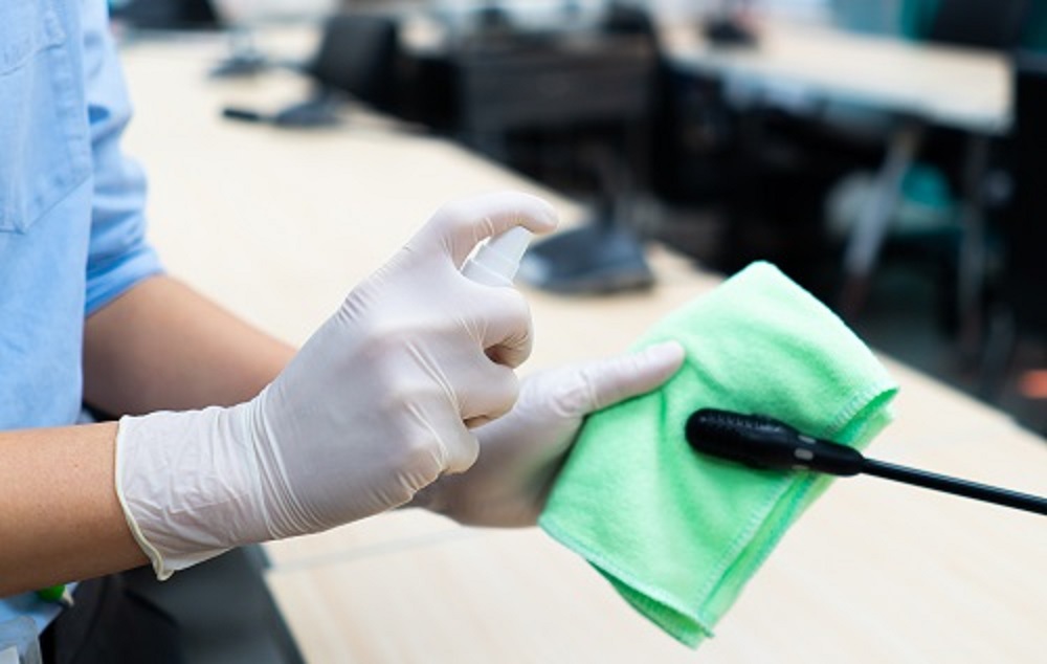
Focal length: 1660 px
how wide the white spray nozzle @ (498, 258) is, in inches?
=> 0.7 inches
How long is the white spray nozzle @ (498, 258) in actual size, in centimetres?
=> 3.1 centimetres
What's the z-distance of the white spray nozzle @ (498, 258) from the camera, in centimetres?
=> 67.8 centimetres
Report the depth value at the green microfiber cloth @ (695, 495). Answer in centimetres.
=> 71.3 centimetres
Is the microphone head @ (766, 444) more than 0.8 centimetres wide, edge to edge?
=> yes
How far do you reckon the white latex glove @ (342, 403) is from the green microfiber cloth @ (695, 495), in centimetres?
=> 16.6 centimetres
